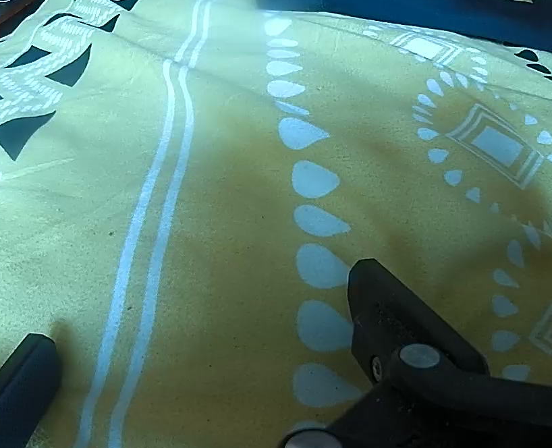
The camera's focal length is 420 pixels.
Q: Pixel (516, 39) or pixel (250, 313): which one is farther away from the camera?
A: I think pixel (516, 39).
Q: Pixel (32, 116) is how far from the camera? Answer in metres.
A: Pixel (32, 116) sits about 0.449 m away.
Q: whats closer to the camera pixel (102, 220) or pixel (544, 372)
A: The nearer one is pixel (544, 372).
Q: i need the depth for pixel (218, 327)
Answer in metres.
A: 0.275 m.
